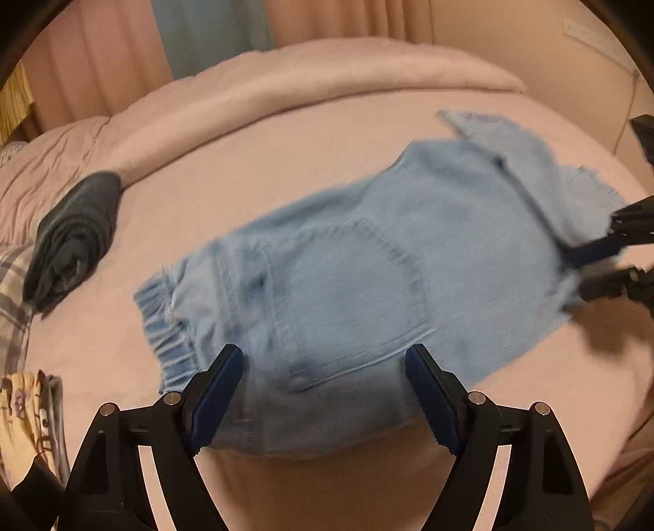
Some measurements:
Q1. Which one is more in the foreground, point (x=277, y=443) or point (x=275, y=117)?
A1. point (x=277, y=443)

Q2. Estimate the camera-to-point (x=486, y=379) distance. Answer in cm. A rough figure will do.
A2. 12 cm

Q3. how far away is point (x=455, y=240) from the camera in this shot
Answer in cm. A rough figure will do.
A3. 16 cm

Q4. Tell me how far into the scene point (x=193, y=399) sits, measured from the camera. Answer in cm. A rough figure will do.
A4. 7 cm

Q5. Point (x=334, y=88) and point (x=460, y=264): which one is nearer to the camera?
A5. point (x=460, y=264)

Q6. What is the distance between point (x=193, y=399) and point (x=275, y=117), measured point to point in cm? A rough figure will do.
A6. 43 cm

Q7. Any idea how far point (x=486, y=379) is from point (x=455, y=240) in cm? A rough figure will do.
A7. 10 cm

